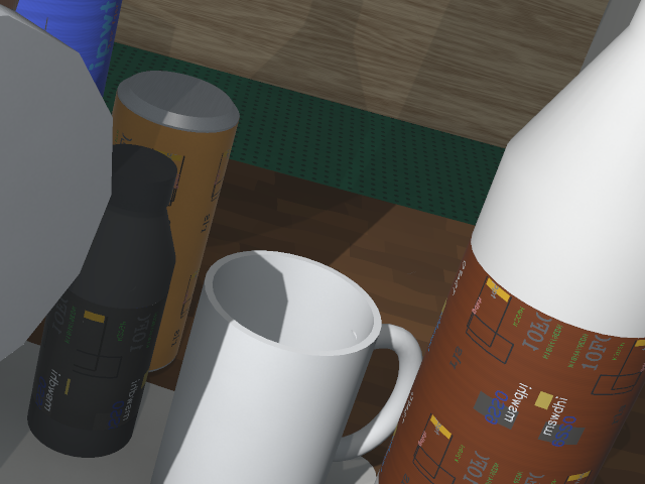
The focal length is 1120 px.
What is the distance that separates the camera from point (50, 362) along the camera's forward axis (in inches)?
17.62

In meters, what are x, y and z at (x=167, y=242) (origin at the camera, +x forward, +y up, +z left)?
(0.434, 0.000, 0.060)

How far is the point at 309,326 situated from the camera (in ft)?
1.507

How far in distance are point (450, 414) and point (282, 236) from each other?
301mm

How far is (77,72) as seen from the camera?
0.783 ft

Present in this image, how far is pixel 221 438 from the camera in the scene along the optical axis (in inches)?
16.23

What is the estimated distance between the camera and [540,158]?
0.356 meters

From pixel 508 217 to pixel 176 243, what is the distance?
0.173 metres

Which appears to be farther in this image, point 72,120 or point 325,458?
point 325,458

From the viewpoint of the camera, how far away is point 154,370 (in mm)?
521

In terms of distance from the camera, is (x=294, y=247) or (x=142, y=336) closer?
(x=142, y=336)

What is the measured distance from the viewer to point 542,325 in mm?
362

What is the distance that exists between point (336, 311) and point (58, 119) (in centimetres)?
22.4

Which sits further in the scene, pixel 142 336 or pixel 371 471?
pixel 371 471

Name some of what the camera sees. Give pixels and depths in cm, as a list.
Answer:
- bottle (108, 316): 43.0 cm
- mug (274, 388): 39.8 cm

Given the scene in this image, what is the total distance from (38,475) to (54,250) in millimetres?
213

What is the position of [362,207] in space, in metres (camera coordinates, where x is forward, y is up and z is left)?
(0.745, 0.023, -0.027)

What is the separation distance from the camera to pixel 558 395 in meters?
0.371
